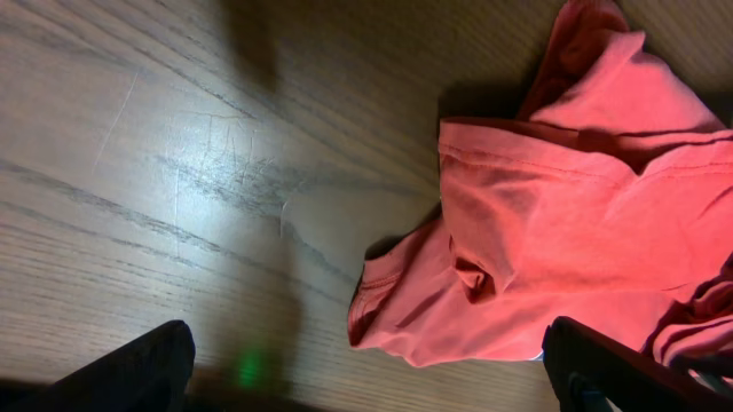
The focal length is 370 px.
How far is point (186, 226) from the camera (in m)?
0.19
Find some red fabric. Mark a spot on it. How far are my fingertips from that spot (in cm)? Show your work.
Where the fingertips would meet: pixel (365, 339), depth: about 9.5 cm
Red fabric: pixel (581, 234), depth: about 22.9 cm
Ahead = object depth - fingertip depth = 22.9 - 9.5 = 13.4 cm
Right of the fingertips: about 13.2 cm
Down from the fingertips: about -1.7 cm
Total distance = sqrt(ahead^2 + right^2 + down^2) = sqrt(13.4^2 + 13.2^2 + (-1.7)^2) = 18.9 cm
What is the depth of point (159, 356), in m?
0.08
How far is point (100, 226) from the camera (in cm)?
18.1
